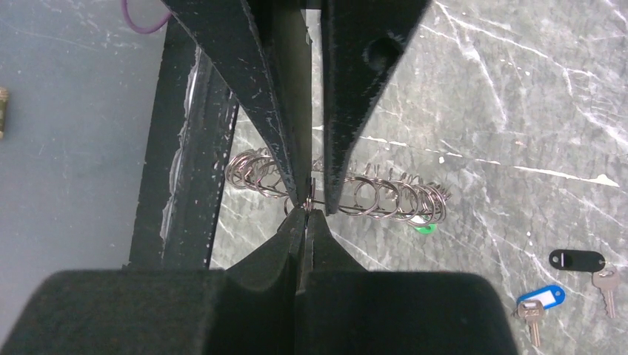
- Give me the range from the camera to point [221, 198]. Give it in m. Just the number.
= 0.419
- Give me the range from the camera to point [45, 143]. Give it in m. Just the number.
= 0.471
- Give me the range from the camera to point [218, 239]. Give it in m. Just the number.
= 0.421
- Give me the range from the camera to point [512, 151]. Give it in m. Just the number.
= 0.349
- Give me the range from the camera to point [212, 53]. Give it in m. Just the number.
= 0.075
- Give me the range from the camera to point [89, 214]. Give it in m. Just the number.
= 0.458
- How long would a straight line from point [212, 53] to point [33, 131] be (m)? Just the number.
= 0.568
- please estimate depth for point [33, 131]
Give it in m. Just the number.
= 0.475
